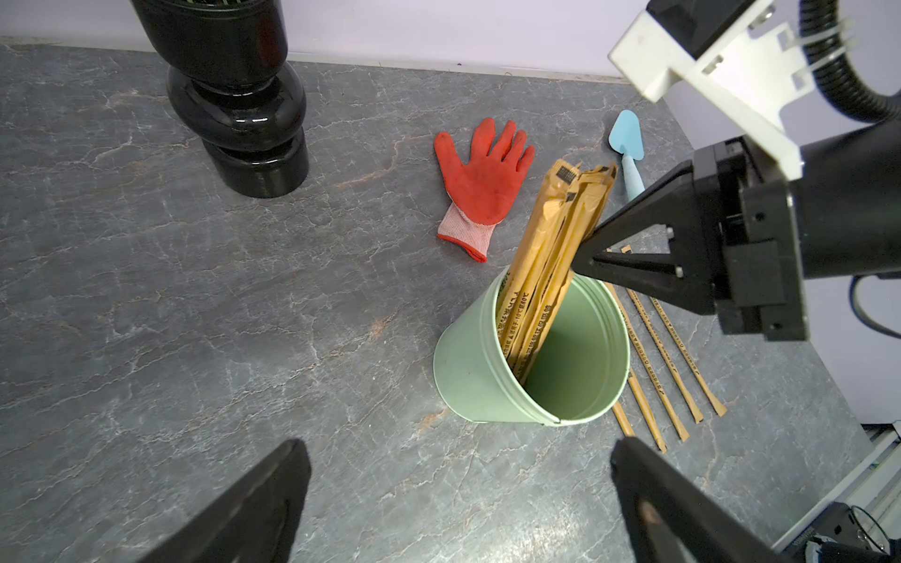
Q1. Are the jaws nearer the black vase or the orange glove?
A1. the black vase

